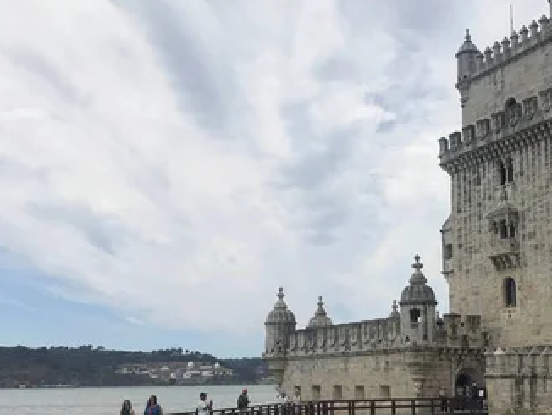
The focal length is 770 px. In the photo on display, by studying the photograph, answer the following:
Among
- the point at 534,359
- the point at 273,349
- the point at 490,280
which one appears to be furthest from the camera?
the point at 273,349

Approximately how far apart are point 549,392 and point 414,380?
7825 millimetres

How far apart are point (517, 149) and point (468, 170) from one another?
403 cm

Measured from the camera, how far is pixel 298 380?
49.7 m

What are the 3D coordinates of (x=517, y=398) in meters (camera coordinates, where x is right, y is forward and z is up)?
(10.79, 33.28, -8.56)

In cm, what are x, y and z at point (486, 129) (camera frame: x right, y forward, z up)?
(1130, 4085, 418)

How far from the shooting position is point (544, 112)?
122 feet

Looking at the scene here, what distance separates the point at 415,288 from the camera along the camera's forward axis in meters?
39.4

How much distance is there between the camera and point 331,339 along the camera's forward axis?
46.6 meters

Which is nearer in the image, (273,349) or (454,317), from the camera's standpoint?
(454,317)

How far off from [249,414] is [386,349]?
573 inches

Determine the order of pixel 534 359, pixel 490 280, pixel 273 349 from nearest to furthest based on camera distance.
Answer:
pixel 534 359, pixel 490 280, pixel 273 349

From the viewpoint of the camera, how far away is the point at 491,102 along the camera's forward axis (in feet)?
138

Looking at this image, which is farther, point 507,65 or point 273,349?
point 273,349

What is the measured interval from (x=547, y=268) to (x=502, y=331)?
14.7 feet

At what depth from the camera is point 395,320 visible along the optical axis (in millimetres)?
41635

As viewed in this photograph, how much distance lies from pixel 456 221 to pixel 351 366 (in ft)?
34.3

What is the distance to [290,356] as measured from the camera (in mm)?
50295

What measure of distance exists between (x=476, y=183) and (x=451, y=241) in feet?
12.7

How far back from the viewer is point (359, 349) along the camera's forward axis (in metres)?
43.9

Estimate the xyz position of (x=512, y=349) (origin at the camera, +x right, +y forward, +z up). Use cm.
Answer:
(1145, 3623, -689)

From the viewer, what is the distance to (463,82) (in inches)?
1751

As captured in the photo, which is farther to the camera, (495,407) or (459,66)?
(459,66)
